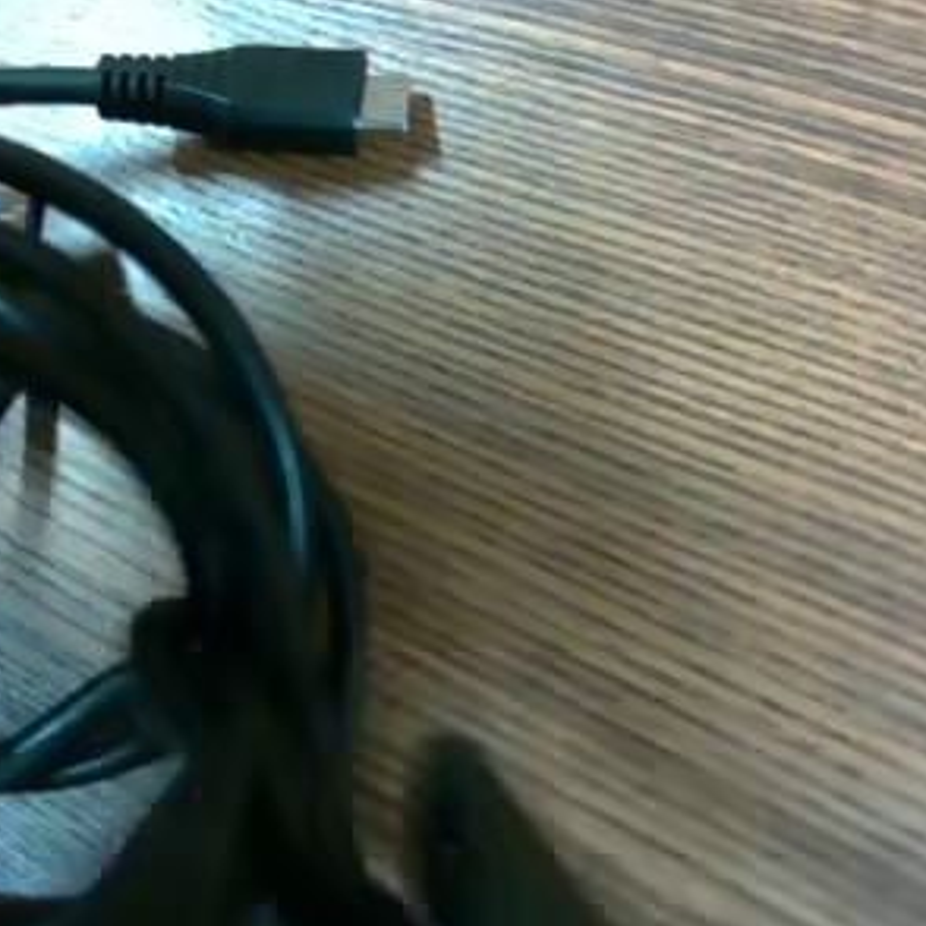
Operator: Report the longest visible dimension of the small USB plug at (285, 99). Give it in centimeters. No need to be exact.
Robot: 4 centimeters
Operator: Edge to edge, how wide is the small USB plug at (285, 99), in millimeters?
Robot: 14 millimeters
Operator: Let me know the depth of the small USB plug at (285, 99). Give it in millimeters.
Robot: 143 millimeters
